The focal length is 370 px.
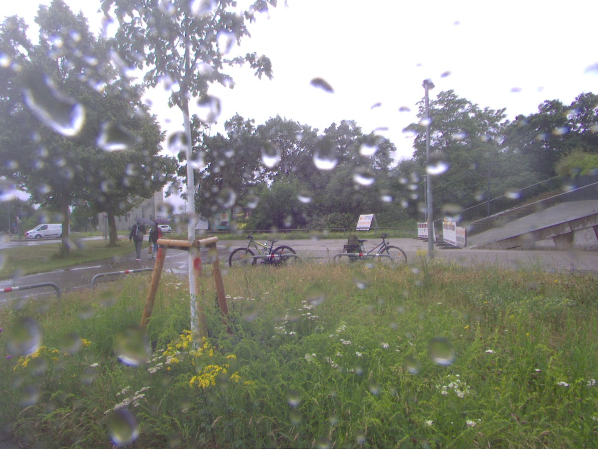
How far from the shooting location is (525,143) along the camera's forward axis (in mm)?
40726

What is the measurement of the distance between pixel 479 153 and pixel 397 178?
893 cm

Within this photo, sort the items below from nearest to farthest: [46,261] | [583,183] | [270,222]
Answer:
[46,261] < [583,183] < [270,222]

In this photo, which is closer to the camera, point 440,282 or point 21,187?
point 440,282

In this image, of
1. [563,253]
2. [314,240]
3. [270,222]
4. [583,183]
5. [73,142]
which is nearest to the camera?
[563,253]

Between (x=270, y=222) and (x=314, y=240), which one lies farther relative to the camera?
(x=270, y=222)

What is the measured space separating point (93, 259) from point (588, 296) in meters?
16.3

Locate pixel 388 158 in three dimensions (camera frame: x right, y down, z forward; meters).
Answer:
(10.84, -7.74, 45.09)

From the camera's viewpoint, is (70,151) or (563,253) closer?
(563,253)

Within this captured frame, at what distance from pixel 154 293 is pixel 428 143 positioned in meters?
6.69

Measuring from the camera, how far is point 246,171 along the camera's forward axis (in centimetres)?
5541

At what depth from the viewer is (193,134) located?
332 cm

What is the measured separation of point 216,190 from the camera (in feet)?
168

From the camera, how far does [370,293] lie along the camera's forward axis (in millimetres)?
5682

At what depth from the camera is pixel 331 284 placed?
6.51m

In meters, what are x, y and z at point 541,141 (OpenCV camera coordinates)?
(22.69, -7.40, 35.22)

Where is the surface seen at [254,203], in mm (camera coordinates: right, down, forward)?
(-5190, -2343, 42905)

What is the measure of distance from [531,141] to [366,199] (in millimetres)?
16123

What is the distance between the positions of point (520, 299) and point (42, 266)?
49.0 ft

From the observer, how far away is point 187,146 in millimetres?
3326

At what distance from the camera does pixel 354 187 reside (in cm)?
4154

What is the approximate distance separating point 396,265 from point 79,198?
21.2 meters

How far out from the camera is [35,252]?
67.4 ft
